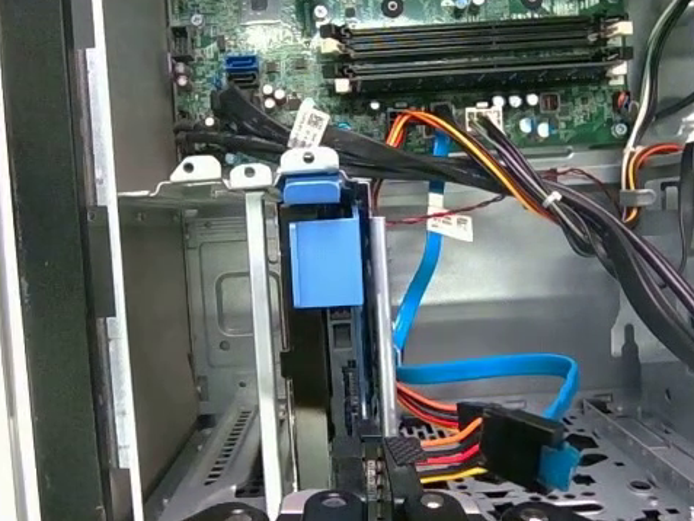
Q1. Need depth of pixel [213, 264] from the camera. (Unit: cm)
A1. 32.7cm.

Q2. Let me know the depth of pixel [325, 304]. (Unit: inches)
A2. 6.9in.

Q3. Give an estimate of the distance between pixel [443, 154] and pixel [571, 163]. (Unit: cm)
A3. 8.8cm.

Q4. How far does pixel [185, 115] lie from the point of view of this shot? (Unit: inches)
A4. 11.9in.

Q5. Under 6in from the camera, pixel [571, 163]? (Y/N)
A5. N.

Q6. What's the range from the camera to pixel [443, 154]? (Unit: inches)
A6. 10.9in.

